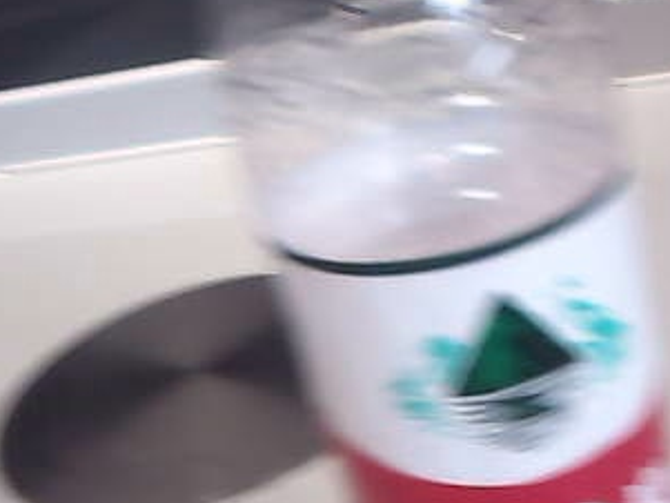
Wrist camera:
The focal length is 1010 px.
measured depth of the point at column 637, row 341 - 7 in
camera depth of the point at column 355, row 141 - 6 in
estimated 3D distance, the point at column 355, row 141 to the point at column 622, row 52 - 20 in
the point at column 139, row 94 observed depth - 26 in
straight-line distance the point at column 637, row 341 to the point at column 139, row 94 - 22 in
